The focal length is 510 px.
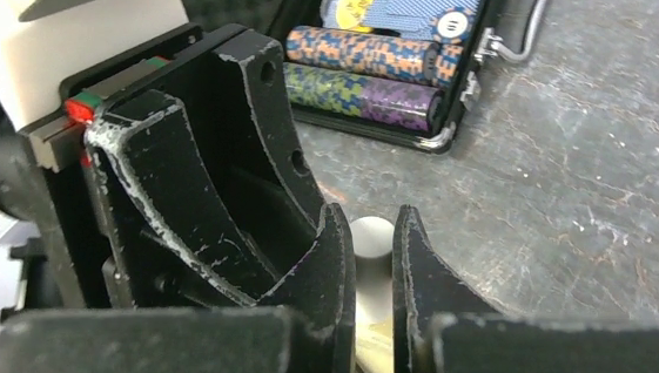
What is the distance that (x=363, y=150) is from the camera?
18.91 inches

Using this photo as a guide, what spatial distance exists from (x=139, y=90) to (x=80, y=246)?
0.050 metres

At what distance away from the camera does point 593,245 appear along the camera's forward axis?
360mm

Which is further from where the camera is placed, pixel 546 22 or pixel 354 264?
pixel 546 22

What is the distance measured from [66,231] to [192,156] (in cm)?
4.1

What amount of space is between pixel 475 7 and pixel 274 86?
34.7cm

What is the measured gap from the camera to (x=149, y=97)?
0.129m

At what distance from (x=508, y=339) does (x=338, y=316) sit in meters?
0.045

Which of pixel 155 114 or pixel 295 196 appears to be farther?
pixel 295 196

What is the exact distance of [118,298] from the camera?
15.8 cm

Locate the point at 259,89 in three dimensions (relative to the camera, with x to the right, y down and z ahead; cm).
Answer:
(-2.1, -2.9, 15.4)

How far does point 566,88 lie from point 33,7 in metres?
0.399

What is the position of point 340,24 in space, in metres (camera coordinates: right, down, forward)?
(0.012, -0.166, 0.511)

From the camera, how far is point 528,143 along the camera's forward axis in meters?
0.407

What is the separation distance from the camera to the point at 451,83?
41.2cm

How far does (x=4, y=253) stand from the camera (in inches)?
15.56

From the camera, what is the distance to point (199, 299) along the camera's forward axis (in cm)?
16.5

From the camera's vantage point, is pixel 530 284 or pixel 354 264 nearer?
pixel 354 264

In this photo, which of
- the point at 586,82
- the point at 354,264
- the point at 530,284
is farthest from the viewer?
the point at 586,82

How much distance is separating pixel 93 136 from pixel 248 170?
0.058m

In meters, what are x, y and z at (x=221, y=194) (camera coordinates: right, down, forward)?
(-0.036, 0.002, 0.179)

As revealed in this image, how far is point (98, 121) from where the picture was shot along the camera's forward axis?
12.0 centimetres

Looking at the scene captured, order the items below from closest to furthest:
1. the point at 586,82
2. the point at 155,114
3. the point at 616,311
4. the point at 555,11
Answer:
the point at 155,114, the point at 616,311, the point at 586,82, the point at 555,11
